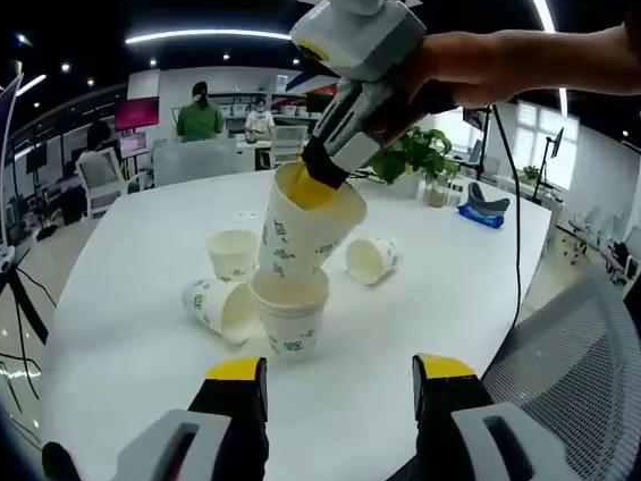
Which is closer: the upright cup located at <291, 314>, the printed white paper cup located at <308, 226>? The printed white paper cup.
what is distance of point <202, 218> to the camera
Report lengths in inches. Approximately 23.4 in.
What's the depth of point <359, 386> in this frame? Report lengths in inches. Approximately 8.5 in.
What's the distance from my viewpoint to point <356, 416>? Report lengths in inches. Approximately 7.2 in.
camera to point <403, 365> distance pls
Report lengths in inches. Approximately 9.3 in.
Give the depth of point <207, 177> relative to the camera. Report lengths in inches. Approximately 41.2 in.
